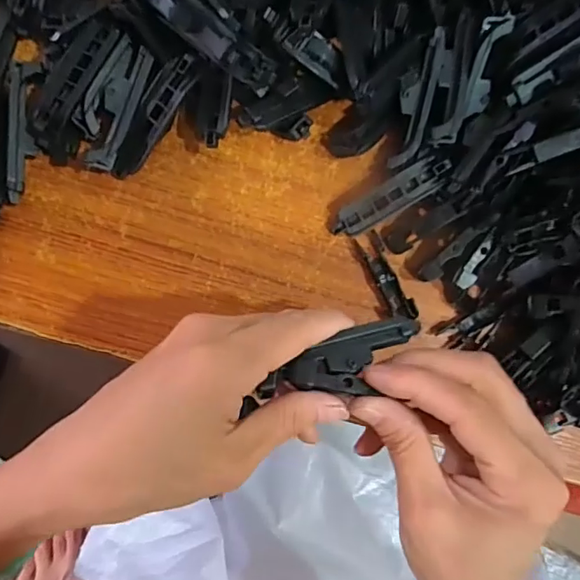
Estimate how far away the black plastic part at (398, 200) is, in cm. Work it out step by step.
Opposite edges: (331, 230), (451, 162)
Real span ≈ 7.7 cm
Span in pixels = sqrt((451 - 331)^2 + (230 - 162)^2) = 138 px
Focal length ≈ 510 px
Depth = focal length * real span / span in pixels = 510 * 7.7 / 138 = 28.5 cm
